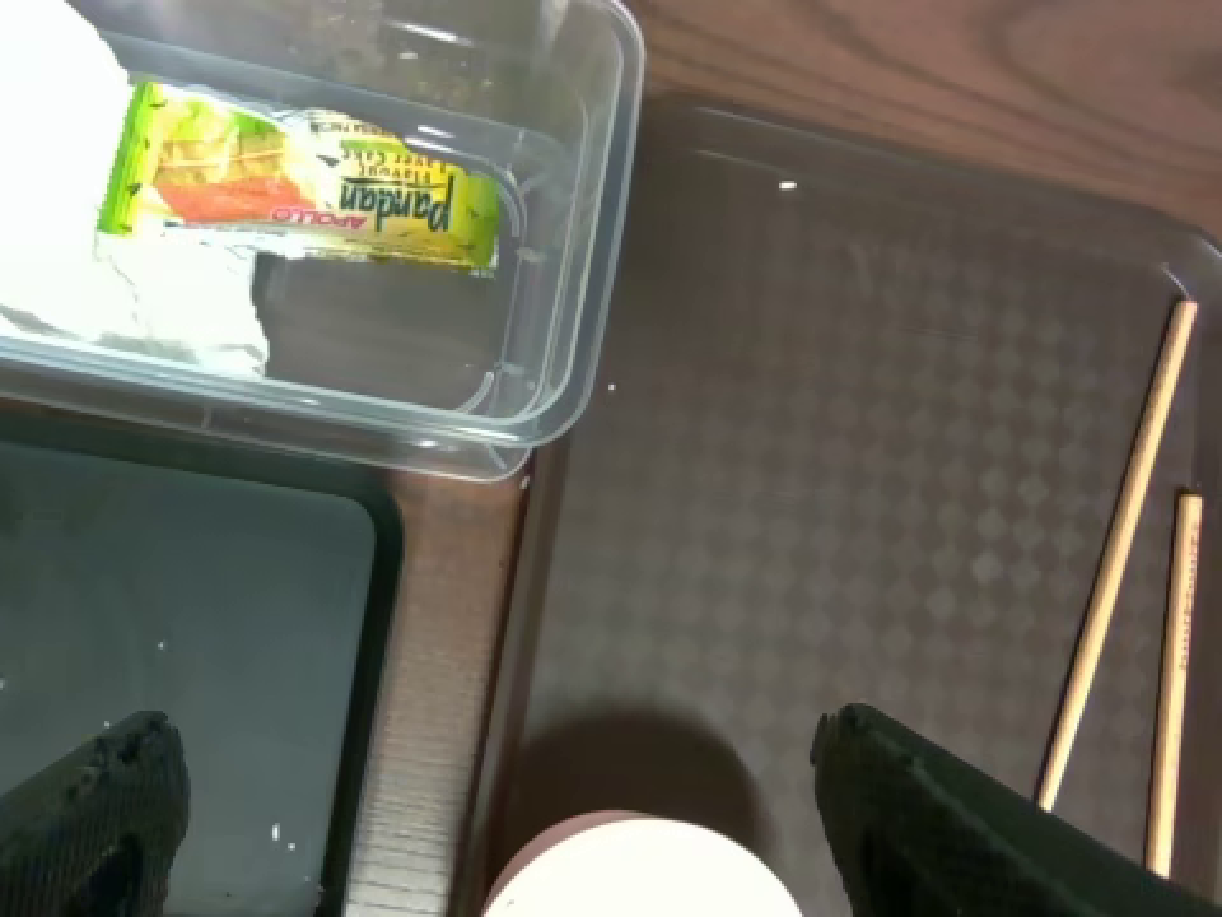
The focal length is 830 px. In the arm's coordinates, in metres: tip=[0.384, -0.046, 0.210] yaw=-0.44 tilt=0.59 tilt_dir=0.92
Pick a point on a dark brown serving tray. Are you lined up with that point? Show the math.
Dark brown serving tray: pixel (831, 480)
Spot straight below the gripper: (407, 620)
Offset right in the picture ≈ 0.169 m
Offset up in the picture ≈ 0.057 m
Picture right, in the arm's axes = (cos(yaw), sin(yaw)) = (cos(-0.44), sin(-0.44)) = (0.905, -0.426)
Picture up, in the arm's axes = (-sin(yaw), cos(yaw)) = (0.426, 0.905)
Move = offset right × picture right + offset up × picture up = 0.169 × (0.905, -0.426) + 0.057 × (0.426, 0.905) = (0.177, -0.020) m
Goal = tip + move = (0.384, -0.046) + (0.177, -0.020) = (0.561, -0.066) m
Length of the move = √(0.177² + (-0.020)²) = 0.178 m
Lined up (within 0.02 m)? 0.178 ≥ 0.02, so no
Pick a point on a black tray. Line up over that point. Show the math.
Black tray: pixel (85, 574)
Spot straight below the gripper: (407, 620)
Offset right in the picture ≈ -0.117 m
Offset up in the picture ≈ 0.016 m
Picture right, in the arm's axes = (cos(yaw), sin(yaw)) = (cos(-0.44), sin(-0.44)) = (0.905, -0.426)
Picture up, in the arm's axes = (-sin(yaw), cos(yaw)) = (0.426, 0.905)
Move = offset right × picture right + offset up × picture up = -0.117 × (0.905, -0.426) + 0.016 × (0.426, 0.905) = (-0.099, 0.064) m
Goal = tip + move = (0.384, -0.046) + (-0.099, 0.064) = (0.285, 0.018) m
Length of the move = √((-0.099)² + 0.064²) = 0.118 m
Lined up before moving (within 0.02 m)? 0.118 ≥ 0.02, so no
